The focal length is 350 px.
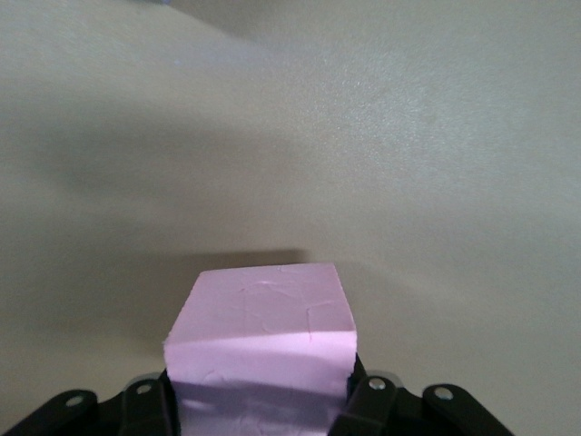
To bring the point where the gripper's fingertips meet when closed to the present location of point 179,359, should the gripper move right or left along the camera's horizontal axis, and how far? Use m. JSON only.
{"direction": "left", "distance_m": 0.026}

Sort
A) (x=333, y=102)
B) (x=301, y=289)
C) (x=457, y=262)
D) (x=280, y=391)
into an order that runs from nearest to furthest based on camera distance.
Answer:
(x=280, y=391), (x=301, y=289), (x=333, y=102), (x=457, y=262)

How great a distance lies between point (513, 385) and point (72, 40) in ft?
1.045

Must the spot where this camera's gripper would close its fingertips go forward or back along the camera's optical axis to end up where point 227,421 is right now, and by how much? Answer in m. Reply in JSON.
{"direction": "back", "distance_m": 0.044}

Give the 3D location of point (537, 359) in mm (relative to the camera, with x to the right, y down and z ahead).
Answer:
(156, 89, 221)

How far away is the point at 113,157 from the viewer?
0.582ft

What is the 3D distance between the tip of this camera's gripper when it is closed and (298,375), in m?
0.050

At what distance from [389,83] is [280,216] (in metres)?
0.088

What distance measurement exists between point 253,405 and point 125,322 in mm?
115

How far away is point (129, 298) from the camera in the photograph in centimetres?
19.6

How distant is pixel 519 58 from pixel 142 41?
0.187 meters

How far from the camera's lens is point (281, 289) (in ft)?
0.469

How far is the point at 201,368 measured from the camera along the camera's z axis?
0.374 ft

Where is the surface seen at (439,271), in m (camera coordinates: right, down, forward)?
(0.085, 0.030, 0.202)

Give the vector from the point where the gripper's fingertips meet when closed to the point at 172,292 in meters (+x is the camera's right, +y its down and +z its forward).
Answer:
(-0.057, -0.019, 0.032)

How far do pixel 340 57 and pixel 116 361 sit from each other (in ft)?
0.687

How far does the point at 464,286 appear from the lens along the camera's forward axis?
0.675ft

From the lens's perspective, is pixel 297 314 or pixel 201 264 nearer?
pixel 297 314

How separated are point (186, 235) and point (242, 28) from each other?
4.24 inches

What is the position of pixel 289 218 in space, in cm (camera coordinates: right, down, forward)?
(-0.2, -0.1, 19.0)

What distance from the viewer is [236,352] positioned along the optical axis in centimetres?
11.3

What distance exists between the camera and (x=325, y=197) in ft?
0.618

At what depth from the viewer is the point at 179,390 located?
0.120 metres

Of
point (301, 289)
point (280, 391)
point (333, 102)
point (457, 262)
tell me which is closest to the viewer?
point (280, 391)

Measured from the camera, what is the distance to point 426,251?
0.653 feet

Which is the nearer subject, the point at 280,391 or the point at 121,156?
the point at 280,391

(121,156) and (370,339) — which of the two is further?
(370,339)
